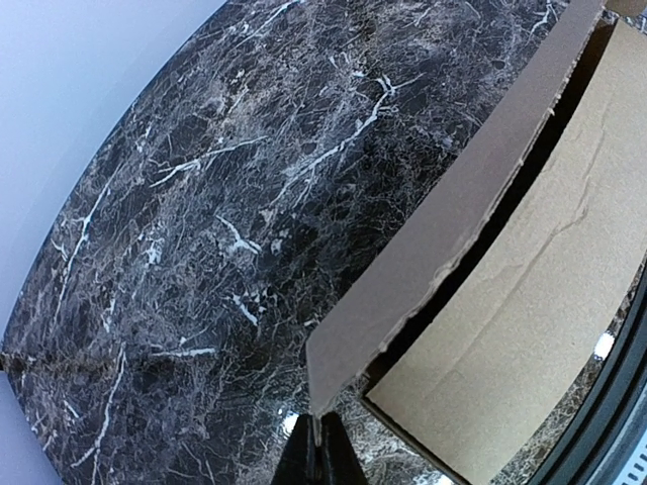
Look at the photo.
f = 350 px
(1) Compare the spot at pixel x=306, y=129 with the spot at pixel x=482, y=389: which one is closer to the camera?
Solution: The spot at pixel x=482, y=389
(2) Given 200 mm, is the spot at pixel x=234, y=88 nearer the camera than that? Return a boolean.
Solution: False
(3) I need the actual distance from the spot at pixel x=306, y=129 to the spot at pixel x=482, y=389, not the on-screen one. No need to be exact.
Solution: About 331 mm
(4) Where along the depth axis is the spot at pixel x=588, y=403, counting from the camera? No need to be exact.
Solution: About 219 mm
